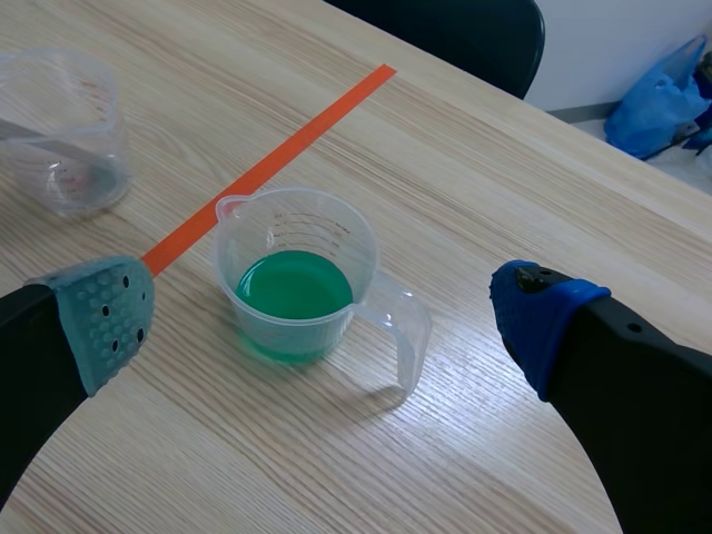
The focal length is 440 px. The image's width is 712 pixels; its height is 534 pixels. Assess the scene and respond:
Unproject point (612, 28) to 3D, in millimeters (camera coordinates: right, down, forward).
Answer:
(794, -751, 1365)

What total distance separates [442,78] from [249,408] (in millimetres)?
423

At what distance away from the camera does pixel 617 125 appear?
1.67 m

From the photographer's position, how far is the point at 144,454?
9.91 inches

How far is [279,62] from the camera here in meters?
0.48

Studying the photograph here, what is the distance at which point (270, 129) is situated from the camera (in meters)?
0.42

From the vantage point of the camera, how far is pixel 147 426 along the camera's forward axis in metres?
0.26

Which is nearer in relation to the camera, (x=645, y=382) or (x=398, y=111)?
(x=645, y=382)

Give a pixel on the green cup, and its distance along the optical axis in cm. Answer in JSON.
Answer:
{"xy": [298, 284], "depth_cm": 30.4}

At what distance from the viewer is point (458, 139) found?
1.493 feet

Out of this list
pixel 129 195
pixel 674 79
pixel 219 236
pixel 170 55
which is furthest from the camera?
pixel 674 79

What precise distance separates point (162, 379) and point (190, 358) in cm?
2.1

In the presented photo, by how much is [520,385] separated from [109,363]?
0.932ft

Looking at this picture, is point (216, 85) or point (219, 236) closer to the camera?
point (219, 236)

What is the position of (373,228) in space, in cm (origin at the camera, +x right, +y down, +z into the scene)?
(0.9, -3.1, 37.2)

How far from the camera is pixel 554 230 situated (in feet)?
1.33

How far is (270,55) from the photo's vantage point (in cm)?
48.1

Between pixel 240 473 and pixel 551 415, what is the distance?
0.21 metres
